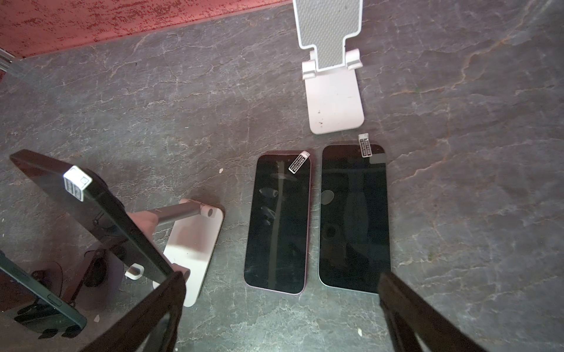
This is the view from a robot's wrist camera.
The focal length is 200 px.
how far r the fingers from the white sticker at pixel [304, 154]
17 centimetres
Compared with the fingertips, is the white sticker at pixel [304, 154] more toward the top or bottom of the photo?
top
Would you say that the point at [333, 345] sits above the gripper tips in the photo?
no
